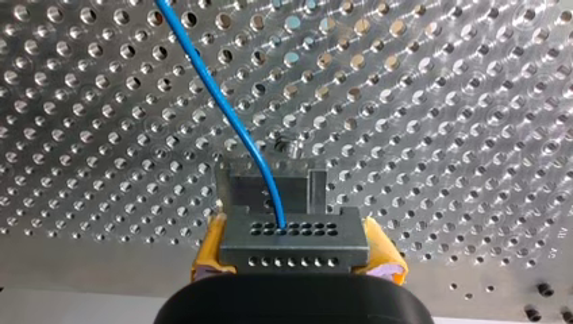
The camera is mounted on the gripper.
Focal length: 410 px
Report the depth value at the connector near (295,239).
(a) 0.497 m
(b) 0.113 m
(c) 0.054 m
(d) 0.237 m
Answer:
(b)
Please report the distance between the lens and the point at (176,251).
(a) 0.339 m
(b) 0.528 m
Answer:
(a)
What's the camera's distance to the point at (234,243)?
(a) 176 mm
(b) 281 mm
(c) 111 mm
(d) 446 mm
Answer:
(c)
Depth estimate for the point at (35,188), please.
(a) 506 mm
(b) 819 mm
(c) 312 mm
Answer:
(c)
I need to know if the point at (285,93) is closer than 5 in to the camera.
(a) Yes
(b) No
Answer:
(b)
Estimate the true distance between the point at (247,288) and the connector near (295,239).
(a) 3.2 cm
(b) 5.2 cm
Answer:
(a)
